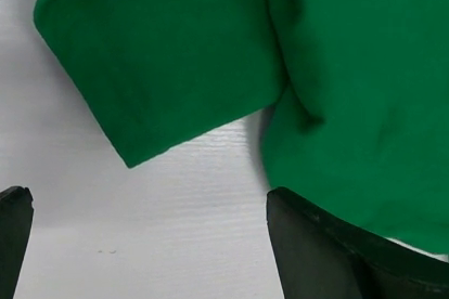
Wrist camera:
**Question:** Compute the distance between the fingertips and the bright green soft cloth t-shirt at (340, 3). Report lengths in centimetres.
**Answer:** 12.7

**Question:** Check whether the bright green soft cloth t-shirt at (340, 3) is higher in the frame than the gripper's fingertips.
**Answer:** yes

